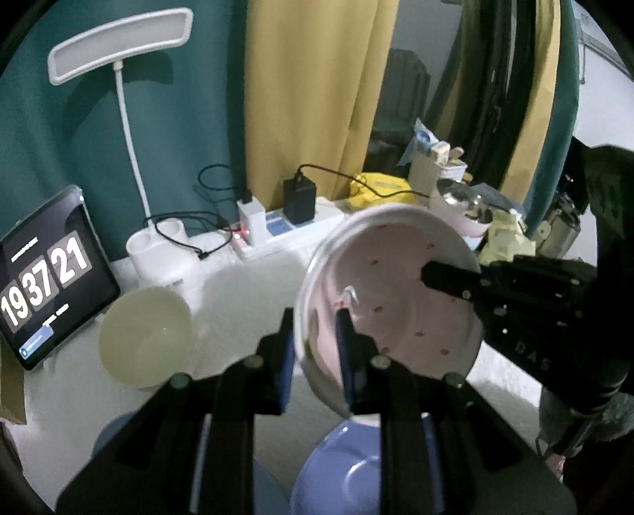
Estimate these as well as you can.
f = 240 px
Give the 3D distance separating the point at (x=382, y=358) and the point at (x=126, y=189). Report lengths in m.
0.348 m
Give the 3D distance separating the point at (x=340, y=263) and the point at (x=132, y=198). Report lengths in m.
0.301 m
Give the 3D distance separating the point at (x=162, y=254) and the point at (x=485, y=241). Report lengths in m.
0.512 m
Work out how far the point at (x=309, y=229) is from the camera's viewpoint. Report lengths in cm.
38.6 cm
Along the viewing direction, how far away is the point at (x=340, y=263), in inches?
5.7 in
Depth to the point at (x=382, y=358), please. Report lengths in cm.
7.9 cm
